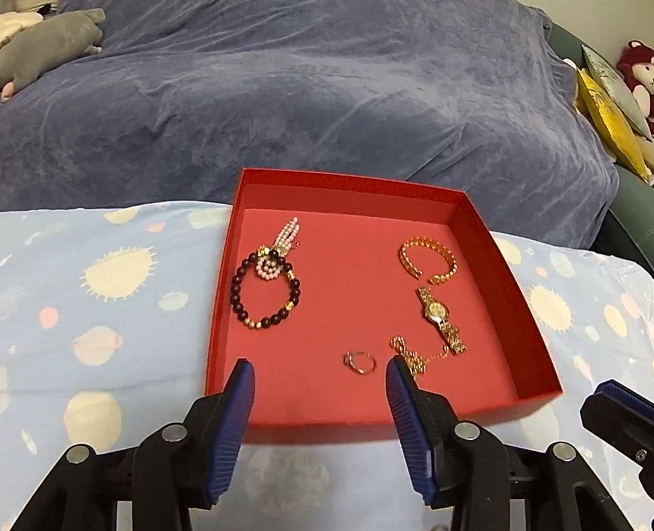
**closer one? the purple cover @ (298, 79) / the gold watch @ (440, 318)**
The gold watch.

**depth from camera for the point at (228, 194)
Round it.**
0.75 metres.

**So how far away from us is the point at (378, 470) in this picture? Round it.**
0.19 metres.

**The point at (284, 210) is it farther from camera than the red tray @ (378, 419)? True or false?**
True.

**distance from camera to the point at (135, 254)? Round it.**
0.28 metres.

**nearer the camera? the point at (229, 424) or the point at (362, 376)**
The point at (229, 424).

